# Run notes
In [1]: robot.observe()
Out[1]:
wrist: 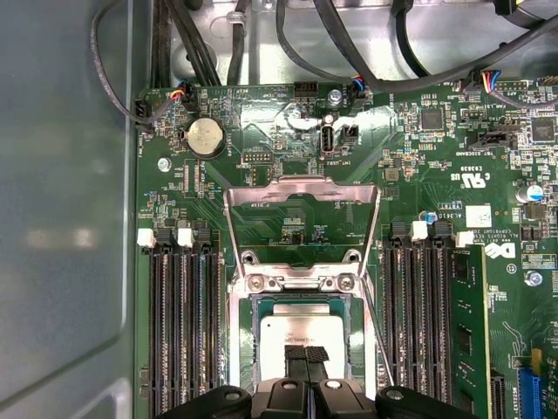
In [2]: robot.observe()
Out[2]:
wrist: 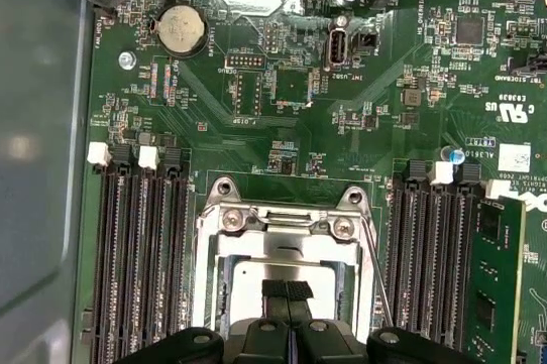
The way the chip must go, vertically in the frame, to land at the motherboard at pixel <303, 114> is down.
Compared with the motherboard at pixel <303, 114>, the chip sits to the right in the photo.
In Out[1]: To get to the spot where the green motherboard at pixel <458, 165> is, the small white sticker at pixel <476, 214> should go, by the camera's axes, 0.9 centimetres left, 2.6 centimetres up and 0.2 centimetres forward.
